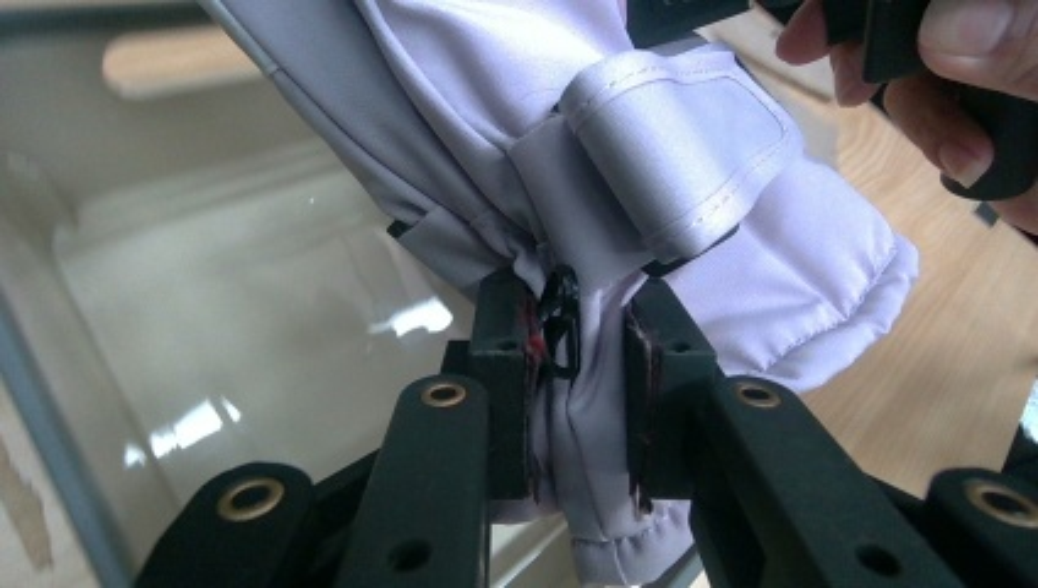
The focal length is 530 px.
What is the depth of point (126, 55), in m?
0.28
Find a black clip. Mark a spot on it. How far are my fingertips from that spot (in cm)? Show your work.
Where the fingertips would meet: at (564, 329), depth: about 11.4 cm
Black clip: at (559, 300), depth: about 9.1 cm
Ahead = object depth - fingertip depth = 9.1 - 11.4 = -2.3 cm
Right of the fingertips: about -0.3 cm
Down from the fingertips: about -0.7 cm
Straight-line distance = sqrt(ahead^2 + right^2 + down^2) = sqrt((-2.3)^2 + (-0.3)^2 + (-0.7)^2) = 2.4 cm
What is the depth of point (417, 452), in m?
0.06
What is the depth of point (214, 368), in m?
0.22
